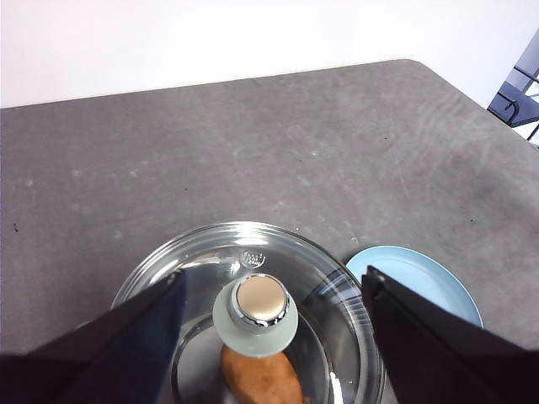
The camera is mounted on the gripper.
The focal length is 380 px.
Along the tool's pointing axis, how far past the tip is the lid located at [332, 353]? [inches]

I'd say 7.6 in.

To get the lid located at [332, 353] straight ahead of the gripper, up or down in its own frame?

Move the gripper down.

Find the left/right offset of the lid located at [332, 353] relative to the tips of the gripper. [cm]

Something like 5.7 cm right.

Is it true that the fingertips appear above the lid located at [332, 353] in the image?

Yes.

